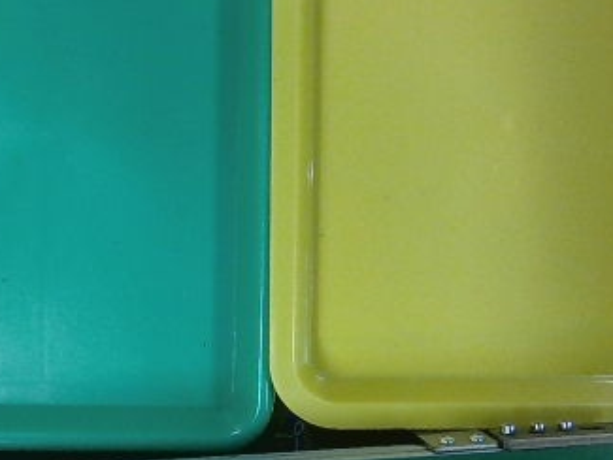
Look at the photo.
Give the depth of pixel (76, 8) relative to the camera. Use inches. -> about 18.9 in
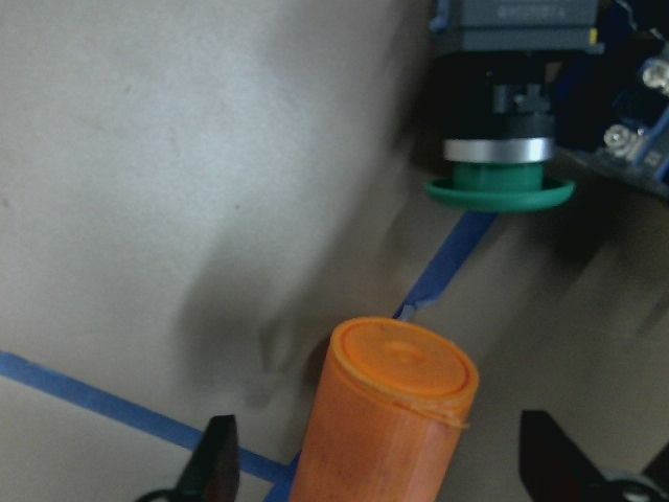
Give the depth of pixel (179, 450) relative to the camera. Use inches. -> about 7.1 in
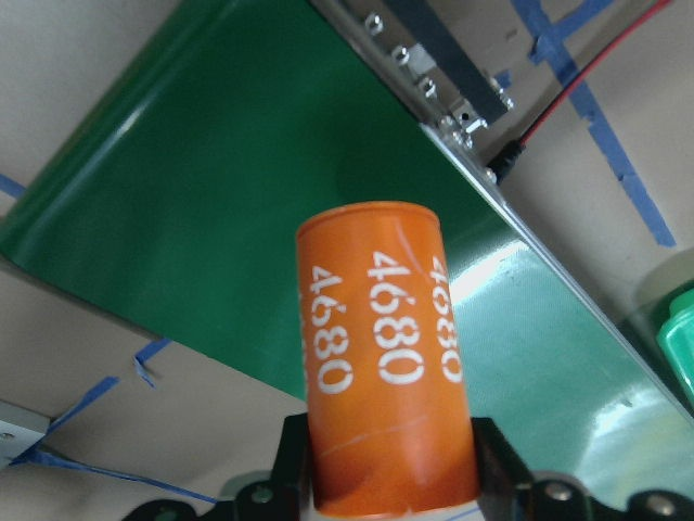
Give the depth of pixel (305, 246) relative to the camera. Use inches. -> about 5.9 in
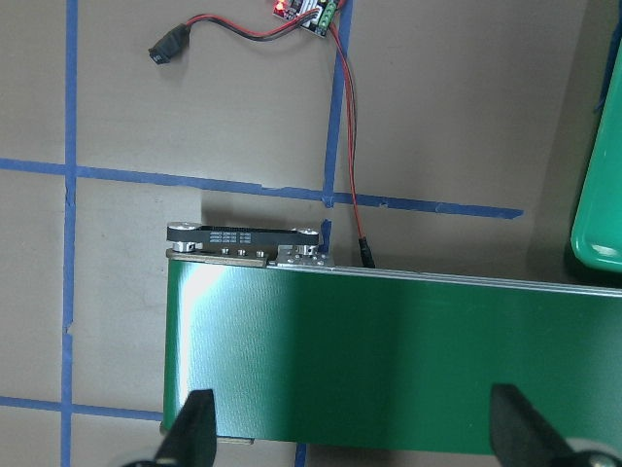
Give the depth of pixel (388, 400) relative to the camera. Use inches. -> about 14.6 in
